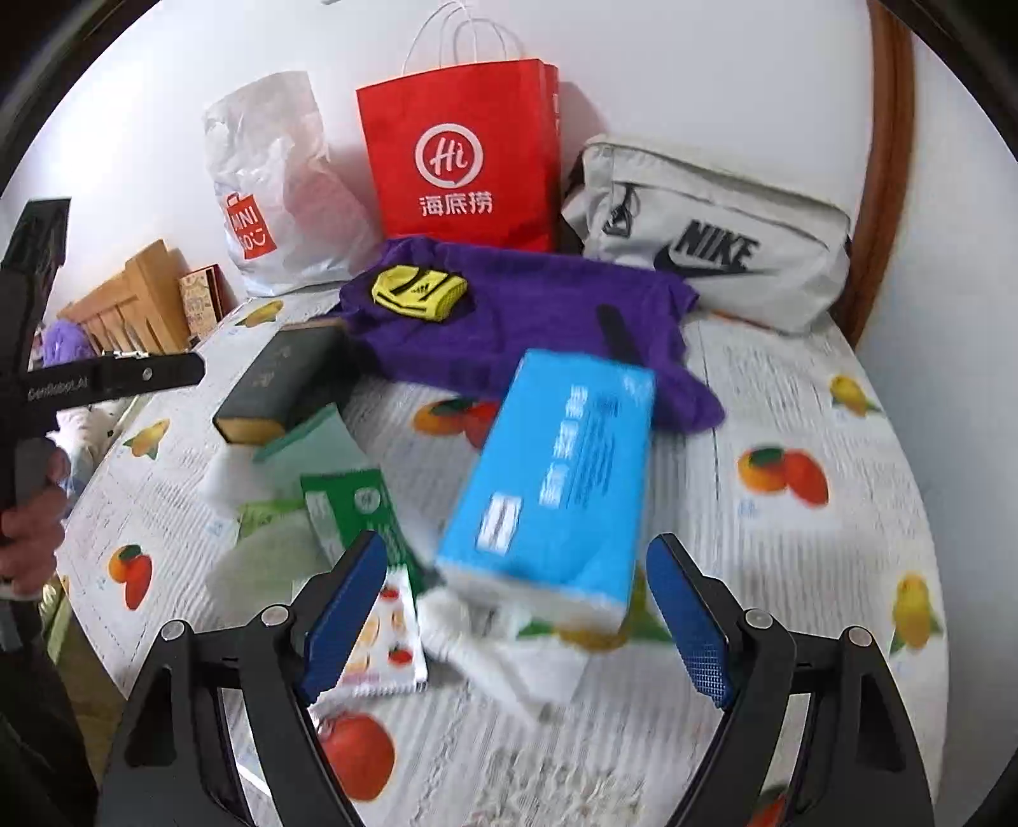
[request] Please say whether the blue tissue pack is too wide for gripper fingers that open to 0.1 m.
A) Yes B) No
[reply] B) No
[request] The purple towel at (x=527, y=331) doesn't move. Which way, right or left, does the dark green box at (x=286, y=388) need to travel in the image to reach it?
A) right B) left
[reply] A) right
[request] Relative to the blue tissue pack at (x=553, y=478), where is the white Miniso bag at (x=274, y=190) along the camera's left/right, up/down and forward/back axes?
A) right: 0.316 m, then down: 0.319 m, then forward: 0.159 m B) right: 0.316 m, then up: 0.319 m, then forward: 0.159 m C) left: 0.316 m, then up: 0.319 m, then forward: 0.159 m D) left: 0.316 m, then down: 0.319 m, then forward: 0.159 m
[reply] C) left: 0.316 m, then up: 0.319 m, then forward: 0.159 m
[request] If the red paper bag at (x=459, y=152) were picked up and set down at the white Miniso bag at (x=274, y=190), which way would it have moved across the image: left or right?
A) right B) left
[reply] B) left
